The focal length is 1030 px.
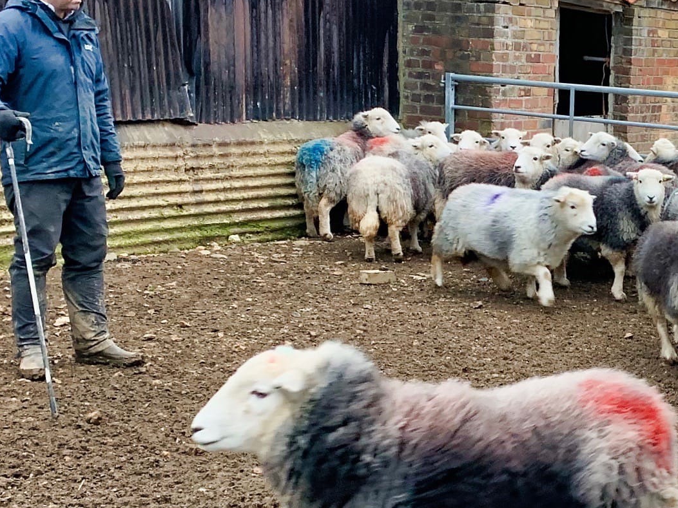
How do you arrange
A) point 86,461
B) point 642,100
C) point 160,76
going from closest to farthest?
point 86,461, point 160,76, point 642,100

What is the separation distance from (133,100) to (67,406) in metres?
4.73

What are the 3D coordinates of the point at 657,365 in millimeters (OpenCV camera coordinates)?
(1846, 646, 5903)

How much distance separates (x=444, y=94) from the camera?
11.5m

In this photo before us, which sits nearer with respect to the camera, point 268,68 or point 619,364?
point 619,364

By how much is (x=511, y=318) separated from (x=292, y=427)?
14.2 feet

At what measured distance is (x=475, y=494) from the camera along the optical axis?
2713 mm

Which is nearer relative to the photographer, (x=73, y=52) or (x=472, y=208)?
(x=73, y=52)

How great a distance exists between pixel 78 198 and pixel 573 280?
4.51 metres

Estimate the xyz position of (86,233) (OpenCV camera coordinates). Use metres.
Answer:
(-1.32, -0.11, 5.41)

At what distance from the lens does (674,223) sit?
627cm

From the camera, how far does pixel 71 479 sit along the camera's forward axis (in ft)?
13.7

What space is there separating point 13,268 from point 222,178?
4.67 m

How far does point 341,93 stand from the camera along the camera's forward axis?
36.2ft

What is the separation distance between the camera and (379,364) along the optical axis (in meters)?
5.75

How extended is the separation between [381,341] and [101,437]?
2.13 metres

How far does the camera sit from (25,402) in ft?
16.5

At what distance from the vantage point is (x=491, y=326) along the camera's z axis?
6716 millimetres

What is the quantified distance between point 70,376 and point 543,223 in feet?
11.7

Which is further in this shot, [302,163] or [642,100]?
[642,100]

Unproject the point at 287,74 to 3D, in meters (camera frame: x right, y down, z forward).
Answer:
(-0.52, -1.82, 10.45)

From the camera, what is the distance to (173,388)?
5266 millimetres

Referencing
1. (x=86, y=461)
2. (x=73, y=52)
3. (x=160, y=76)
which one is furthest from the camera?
(x=160, y=76)
